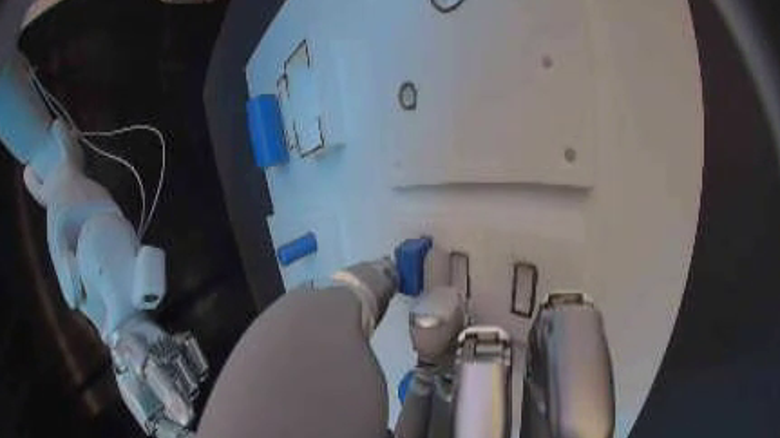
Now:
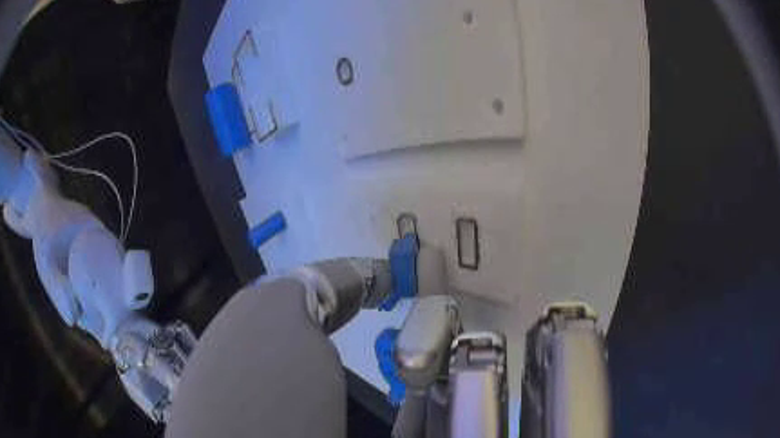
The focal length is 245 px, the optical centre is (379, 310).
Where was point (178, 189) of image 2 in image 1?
[202, 195]
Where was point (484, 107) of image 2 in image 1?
[554, 153]
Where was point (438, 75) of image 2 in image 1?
[511, 114]
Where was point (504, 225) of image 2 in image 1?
[562, 273]
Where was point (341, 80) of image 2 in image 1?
[402, 104]
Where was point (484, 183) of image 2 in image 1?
[546, 229]
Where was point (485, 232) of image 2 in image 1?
[544, 280]
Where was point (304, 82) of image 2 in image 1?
[359, 102]
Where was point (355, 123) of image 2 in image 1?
[413, 151]
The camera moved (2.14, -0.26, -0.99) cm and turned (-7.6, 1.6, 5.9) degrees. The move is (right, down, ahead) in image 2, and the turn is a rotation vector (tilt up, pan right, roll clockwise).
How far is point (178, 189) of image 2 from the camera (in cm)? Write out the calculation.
In image 1: (202, 195)
Lens distortion: too large to triangulate
Depth ≈ 49.4 cm
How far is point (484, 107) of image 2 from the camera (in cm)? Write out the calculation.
In image 1: (554, 153)
Lens distortion: too large to triangulate
Depth ≈ 8.2 cm
